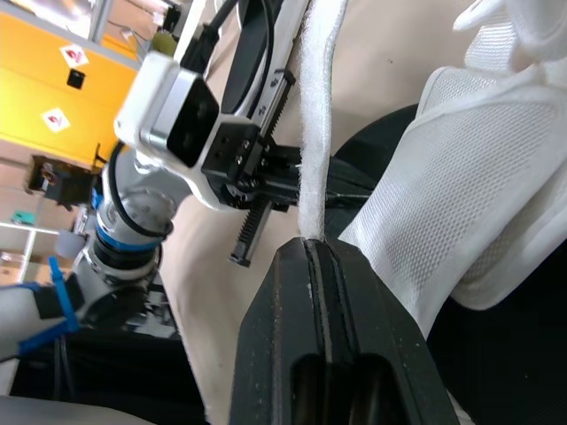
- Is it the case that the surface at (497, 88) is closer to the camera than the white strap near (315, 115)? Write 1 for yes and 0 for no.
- 0
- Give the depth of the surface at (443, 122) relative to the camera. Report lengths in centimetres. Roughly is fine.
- 13 centimetres
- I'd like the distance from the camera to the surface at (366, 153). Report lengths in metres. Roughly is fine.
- 0.20 metres
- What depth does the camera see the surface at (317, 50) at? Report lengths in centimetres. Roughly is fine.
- 8 centimetres
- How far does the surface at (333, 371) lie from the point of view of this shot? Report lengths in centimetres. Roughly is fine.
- 6 centimetres
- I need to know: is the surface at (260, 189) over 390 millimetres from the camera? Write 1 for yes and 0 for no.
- 0
